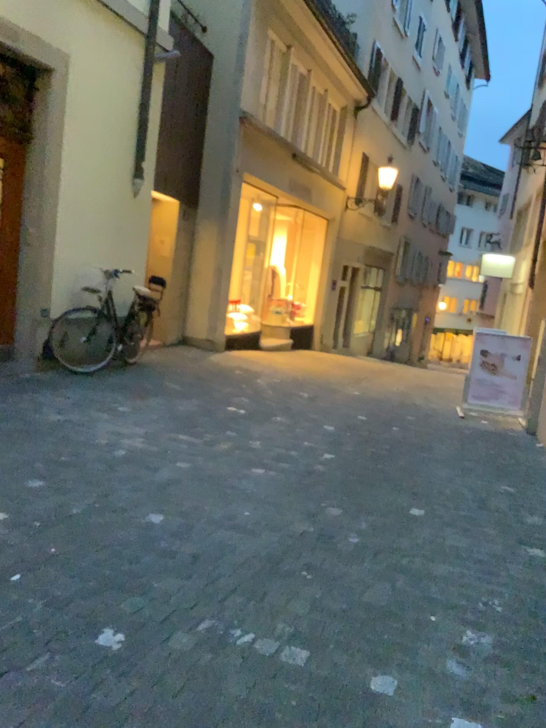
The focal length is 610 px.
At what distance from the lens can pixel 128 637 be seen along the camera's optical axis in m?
2.13

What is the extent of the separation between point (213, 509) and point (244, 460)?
0.93 meters

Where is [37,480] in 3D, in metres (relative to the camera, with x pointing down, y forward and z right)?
(0.70, 3.41, -1.31)

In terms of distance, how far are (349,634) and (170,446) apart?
2353 mm

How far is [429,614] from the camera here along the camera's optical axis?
8.11 ft

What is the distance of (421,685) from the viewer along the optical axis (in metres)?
2.03

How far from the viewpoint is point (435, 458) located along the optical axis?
4875 millimetres

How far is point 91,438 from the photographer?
14.0 feet

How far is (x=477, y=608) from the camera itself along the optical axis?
2559 millimetres

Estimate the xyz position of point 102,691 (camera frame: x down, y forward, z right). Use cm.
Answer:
(102, 185, -51)

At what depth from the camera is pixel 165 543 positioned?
287 cm

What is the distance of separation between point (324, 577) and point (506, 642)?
0.76 m

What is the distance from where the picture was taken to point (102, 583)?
247cm

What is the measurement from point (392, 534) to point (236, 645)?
1.35 metres

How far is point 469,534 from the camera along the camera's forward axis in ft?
11.0

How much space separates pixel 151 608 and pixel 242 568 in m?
0.50

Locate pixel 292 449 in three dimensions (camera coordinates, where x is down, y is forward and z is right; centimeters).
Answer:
(71, 465, 16)
